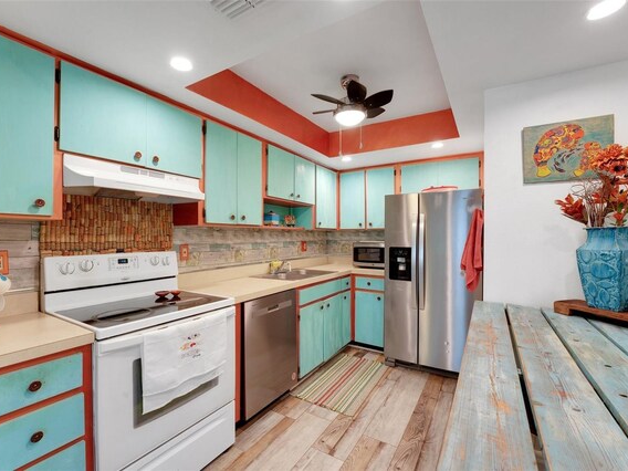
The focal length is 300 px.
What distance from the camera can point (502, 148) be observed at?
1.93 m

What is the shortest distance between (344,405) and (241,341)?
103 cm

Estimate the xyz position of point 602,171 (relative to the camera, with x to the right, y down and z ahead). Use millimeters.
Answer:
(1281, -283, 1410)

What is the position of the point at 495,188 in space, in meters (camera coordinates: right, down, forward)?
(1.14, -0.29, 1.96)

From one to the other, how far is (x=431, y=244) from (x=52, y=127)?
9.39 feet

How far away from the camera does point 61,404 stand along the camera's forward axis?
1174mm

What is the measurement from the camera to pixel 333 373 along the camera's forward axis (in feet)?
9.61

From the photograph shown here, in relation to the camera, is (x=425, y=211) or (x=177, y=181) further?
(x=425, y=211)

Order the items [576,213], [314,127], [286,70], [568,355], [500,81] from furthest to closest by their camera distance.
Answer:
[314,127]
[286,70]
[500,81]
[576,213]
[568,355]

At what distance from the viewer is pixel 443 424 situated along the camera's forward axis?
2157 millimetres

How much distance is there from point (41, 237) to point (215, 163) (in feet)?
3.77

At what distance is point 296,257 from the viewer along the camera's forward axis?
380 centimetres

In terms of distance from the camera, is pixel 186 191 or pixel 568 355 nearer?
pixel 568 355

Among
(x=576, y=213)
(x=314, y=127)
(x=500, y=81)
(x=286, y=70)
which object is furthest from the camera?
(x=314, y=127)

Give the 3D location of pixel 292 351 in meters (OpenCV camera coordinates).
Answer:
(-0.18, 0.95, 2.50)

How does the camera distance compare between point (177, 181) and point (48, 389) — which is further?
point (177, 181)

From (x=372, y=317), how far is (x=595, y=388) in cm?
256

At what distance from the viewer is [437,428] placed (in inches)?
83.5

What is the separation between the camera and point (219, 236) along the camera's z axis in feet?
8.92

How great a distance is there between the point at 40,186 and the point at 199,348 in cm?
113

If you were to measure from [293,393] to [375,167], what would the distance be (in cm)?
272

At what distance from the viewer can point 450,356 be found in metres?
2.84

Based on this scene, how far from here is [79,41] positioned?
55.4 inches
